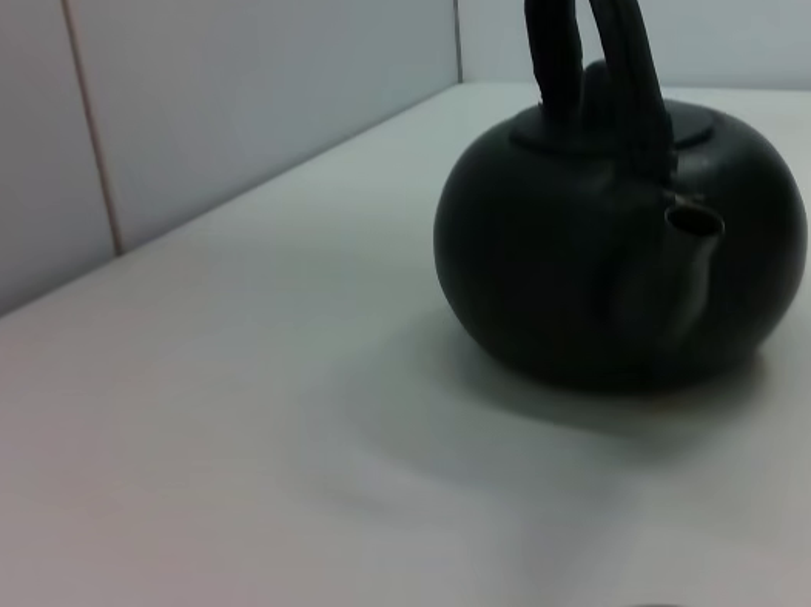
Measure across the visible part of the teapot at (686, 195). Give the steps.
Real size ≈ 11.6 cm
Opposite edges: (495, 126), (805, 239)
Apparent size = √((805 − 495)² + (239 − 126)²) = 330 px
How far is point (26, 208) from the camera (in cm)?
45.0
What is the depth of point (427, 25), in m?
0.763
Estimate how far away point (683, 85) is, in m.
0.750
